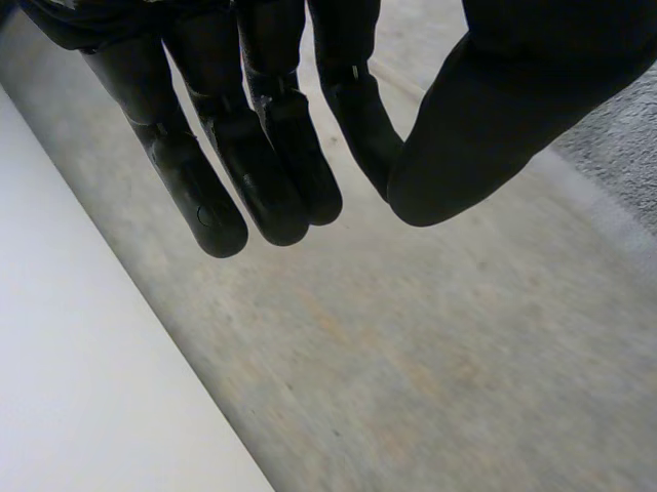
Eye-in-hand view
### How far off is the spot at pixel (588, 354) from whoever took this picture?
0.482 m

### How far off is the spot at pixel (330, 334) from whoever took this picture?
0.597 m

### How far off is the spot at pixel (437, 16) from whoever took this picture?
0.635 m

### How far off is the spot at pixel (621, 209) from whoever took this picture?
0.499 m

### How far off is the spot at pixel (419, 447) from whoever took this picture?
0.526 m

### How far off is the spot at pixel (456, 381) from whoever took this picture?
0.526 m

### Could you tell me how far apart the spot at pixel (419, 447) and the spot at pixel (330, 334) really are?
0.192 m

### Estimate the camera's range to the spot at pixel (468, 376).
0.523 m

